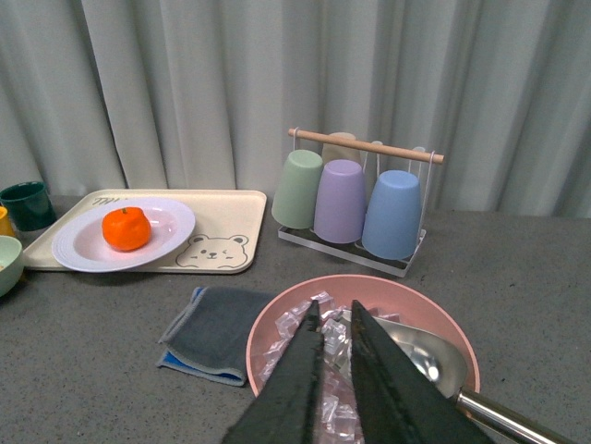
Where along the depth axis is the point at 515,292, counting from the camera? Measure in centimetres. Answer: 53.3 cm.
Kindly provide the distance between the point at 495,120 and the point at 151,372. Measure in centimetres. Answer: My estimate is 68.9 cm.
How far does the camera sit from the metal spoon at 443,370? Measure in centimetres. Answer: It's about 30.6 cm away.
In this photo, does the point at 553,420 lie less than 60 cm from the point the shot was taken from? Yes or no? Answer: yes
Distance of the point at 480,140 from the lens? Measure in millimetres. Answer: Approximately 699 mm.
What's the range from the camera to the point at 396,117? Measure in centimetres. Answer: 70.8 cm.
